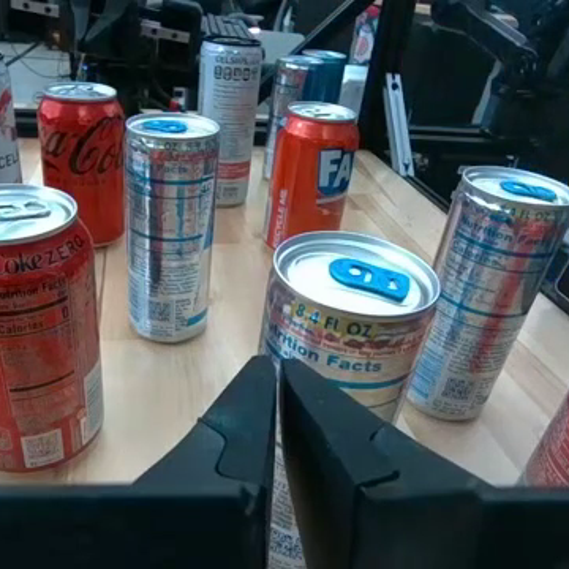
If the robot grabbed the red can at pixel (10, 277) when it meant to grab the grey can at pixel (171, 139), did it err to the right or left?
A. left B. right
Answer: A.
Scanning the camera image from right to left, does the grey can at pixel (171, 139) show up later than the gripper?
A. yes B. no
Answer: A.
